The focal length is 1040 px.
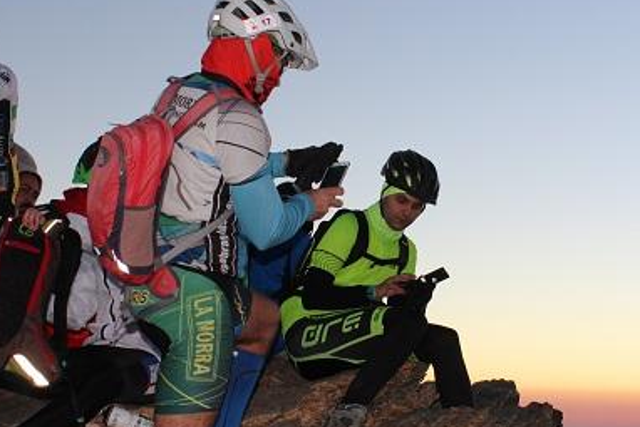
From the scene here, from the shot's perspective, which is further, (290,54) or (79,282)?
(79,282)

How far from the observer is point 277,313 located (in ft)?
26.2

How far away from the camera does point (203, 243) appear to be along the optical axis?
22.7 ft

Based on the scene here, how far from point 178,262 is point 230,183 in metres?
0.69

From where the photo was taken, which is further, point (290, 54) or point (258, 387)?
point (258, 387)

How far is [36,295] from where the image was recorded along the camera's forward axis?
8.48m

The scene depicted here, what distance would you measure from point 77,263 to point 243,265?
2.35m

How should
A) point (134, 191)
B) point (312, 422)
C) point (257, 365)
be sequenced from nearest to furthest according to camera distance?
point (134, 191) → point (257, 365) → point (312, 422)

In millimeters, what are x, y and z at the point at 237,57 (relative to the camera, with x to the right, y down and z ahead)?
(-541, -1023, 6930)

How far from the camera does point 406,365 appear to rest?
10.7 m

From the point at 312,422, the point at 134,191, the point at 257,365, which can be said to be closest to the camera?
the point at 134,191

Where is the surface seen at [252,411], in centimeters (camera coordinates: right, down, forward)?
(-64, 186, 989)

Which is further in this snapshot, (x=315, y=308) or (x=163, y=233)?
(x=315, y=308)

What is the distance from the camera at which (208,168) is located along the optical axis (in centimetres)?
666

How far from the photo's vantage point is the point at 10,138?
32.4ft

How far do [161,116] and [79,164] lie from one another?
3.01 metres

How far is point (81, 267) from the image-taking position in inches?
364

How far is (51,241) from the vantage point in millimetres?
8741

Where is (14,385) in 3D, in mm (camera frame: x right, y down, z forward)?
(-2745, 1556, 9644)

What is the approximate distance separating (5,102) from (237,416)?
3792mm

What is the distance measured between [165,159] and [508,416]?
15.0 ft

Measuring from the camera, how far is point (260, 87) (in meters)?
7.01

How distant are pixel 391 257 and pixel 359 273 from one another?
364 mm
